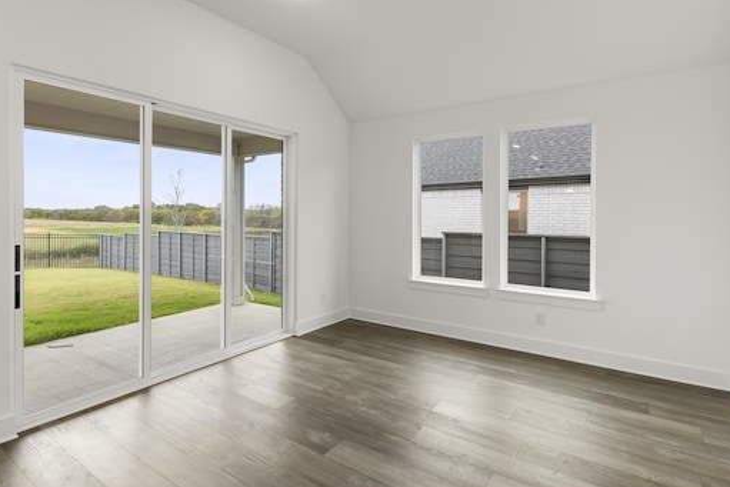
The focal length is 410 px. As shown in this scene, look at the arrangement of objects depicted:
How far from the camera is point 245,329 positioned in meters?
4.19

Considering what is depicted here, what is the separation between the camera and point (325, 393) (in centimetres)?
315

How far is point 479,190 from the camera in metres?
4.64

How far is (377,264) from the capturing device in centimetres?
522

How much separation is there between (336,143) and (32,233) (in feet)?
11.1

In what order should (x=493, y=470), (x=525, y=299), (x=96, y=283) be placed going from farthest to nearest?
1. (x=525, y=299)
2. (x=96, y=283)
3. (x=493, y=470)

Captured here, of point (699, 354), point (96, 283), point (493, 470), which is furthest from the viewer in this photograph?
point (699, 354)

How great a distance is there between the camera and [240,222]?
4.07 metres

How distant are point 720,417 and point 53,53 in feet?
16.5

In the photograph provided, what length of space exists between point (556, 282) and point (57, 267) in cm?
434

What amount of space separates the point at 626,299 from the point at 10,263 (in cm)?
469

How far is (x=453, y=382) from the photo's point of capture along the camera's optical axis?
346 cm

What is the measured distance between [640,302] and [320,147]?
3.51 m

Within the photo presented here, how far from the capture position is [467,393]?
3249 millimetres

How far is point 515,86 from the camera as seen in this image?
162 inches

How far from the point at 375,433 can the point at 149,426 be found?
1.44 metres

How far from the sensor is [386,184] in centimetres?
512

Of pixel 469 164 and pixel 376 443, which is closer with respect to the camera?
pixel 376 443

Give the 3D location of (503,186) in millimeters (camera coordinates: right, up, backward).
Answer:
(1432, 605, -4420)

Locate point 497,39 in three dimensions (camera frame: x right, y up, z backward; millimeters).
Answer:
(1146, 1791, -3650)

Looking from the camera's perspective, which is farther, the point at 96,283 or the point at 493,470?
the point at 96,283

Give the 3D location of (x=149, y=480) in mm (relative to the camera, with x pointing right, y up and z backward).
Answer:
(-1099, -1200, -2033)

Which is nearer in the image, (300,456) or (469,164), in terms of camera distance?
(300,456)
